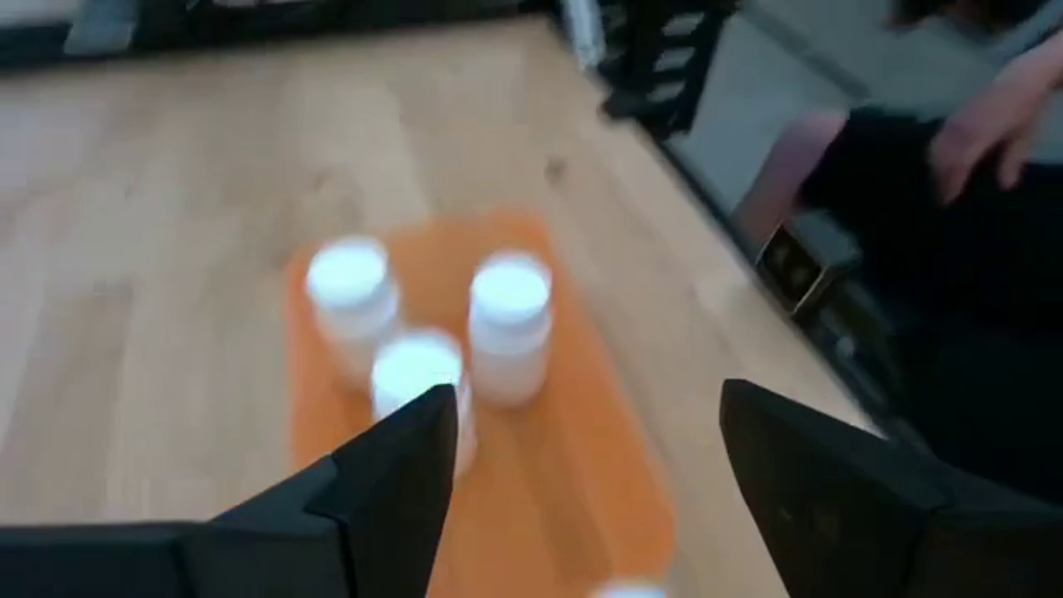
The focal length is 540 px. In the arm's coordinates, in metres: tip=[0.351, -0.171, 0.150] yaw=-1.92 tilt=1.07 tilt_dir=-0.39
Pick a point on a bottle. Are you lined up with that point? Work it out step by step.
Bottle: at (510, 321)
Spot straight below the gripper: (534, 592)
Gap right in the image: about -0.015 m
Gap up in the image: about 0.091 m
Image right, in the arm's axes = (cos(yaw), sin(yaw)) = (cos(-1.92), sin(-1.92)) = (-0.342, -0.940)
Image up, in the arm's axes = (-sin(yaw), cos(yaw)) = (0.940, -0.342)
Move = gap right * image right + gap up * image up = -0.015 * (-0.342, -0.940) + 0.091 * (0.940, -0.342) = (0.091, -0.017) m
Goal = tip + move = (0.351, -0.171) + (0.091, -0.017) = (0.442, -0.188) m
Length of the move = sqrt(0.091^2 + (-0.017)^2) = 0.093 m
Lined up (within 0.02 m)? 0.093 >= 0.02, so no
